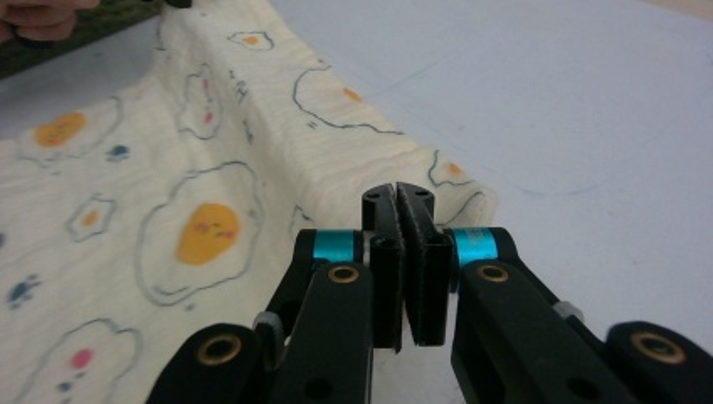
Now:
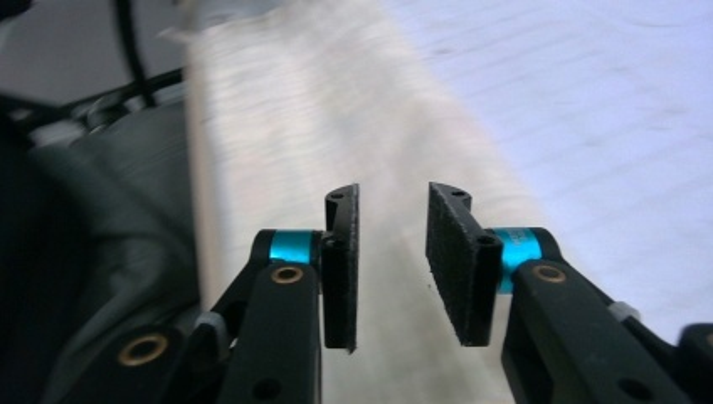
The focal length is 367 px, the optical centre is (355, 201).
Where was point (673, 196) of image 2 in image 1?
hidden
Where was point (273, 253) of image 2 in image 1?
on the gripper
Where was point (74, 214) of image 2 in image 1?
out of view
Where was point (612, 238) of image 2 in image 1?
hidden
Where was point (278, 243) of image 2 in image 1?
on the gripper
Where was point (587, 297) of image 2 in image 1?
on the gripper
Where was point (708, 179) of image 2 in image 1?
hidden
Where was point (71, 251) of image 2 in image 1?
out of view
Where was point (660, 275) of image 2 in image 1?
hidden
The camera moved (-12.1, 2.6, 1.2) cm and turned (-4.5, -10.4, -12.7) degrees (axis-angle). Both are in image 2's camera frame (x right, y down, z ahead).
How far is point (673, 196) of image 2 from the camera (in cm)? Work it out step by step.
In image 1: hidden, so can't triangulate
Estimated depth ≈ 15.8 cm
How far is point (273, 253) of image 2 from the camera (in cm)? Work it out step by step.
In image 1: it moves with the camera, so can't triangulate
Estimated depth ≈ 7.7 cm
